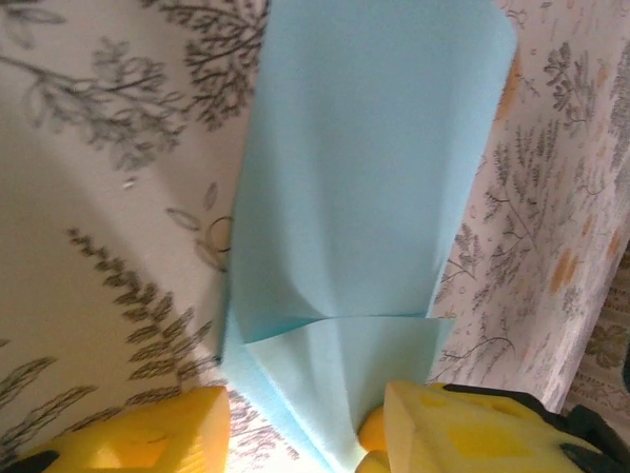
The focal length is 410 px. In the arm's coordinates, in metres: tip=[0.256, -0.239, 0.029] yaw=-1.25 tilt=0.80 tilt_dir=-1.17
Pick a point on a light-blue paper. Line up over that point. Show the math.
Light-blue paper: at (378, 90)
Going straight down, the gripper lands at: (265, 374)
Offset right in the image: about 0.039 m
Offset up in the image: about 0.065 m
Image right, in the arm's axes = (cos(yaw), sin(yaw)) = (cos(-1.25), sin(-1.25)) = (0.315, -0.949)
Image up, in the arm's axes = (-sin(yaw), cos(yaw)) = (0.949, 0.315)
Move = offset right * image right + offset up * image up = 0.039 * (0.315, -0.949) + 0.065 * (0.949, 0.315) = (0.074, -0.017) m
Target = tip + move = (0.256, -0.239) + (0.074, -0.017) = (0.330, -0.256) m
Length of the move = sqrt(0.074^2 + (-0.017)^2) = 0.076 m
Lined up before the move (within 0.02 m)? 0.076 >= 0.02, so no
